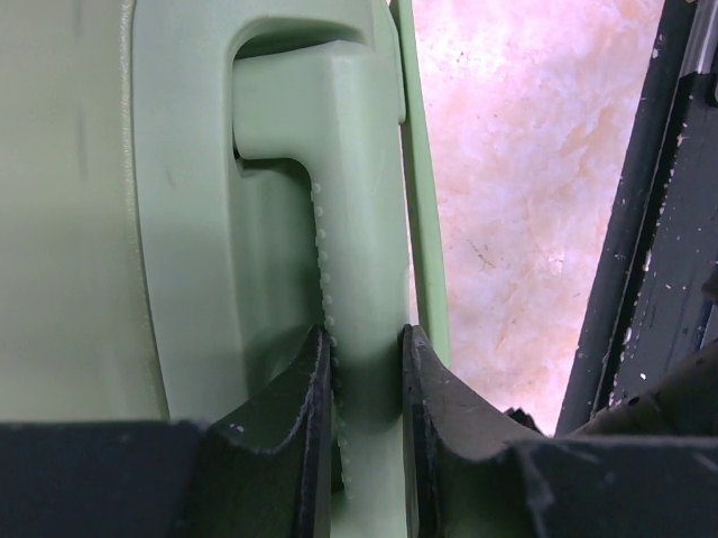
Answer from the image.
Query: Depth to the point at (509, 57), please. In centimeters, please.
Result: 35
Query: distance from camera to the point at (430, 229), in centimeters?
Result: 18
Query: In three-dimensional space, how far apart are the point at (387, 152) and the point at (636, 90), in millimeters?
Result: 319
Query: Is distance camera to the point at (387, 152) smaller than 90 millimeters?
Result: No
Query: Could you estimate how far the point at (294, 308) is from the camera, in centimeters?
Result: 14
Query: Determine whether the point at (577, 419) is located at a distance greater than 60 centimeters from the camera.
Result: No
